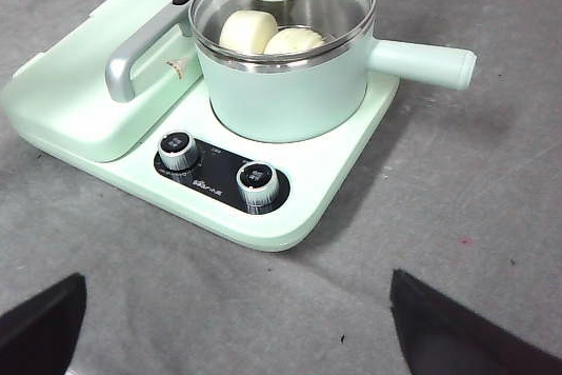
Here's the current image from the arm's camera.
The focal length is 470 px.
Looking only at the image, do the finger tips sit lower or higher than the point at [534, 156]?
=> The finger tips are lower in the image.
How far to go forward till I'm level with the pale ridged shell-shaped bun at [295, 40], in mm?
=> It's 322 mm.
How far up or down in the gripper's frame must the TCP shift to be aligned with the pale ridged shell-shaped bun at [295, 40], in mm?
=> Shift 30 mm up.
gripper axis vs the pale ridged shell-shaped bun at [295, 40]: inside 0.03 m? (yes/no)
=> No
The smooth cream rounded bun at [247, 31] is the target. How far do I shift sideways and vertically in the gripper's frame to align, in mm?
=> You'd move 9 mm right and 37 mm up.
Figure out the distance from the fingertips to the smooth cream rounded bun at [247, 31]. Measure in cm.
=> 34.0 cm, roughly.
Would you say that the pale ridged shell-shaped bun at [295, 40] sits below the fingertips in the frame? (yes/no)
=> No.
